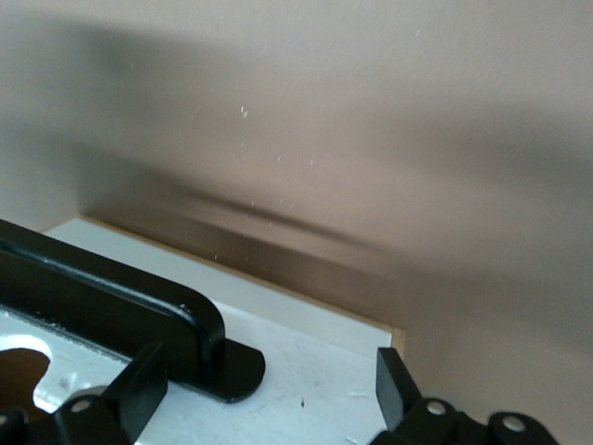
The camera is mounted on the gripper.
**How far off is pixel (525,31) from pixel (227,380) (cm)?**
24.0 centimetres

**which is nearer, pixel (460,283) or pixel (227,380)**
pixel (227,380)

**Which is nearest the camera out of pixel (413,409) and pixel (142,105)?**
pixel (413,409)

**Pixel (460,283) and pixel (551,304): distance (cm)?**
6.0 centimetres

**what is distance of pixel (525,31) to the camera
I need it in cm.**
19.0 centimetres

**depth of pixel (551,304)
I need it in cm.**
24.6 centimetres

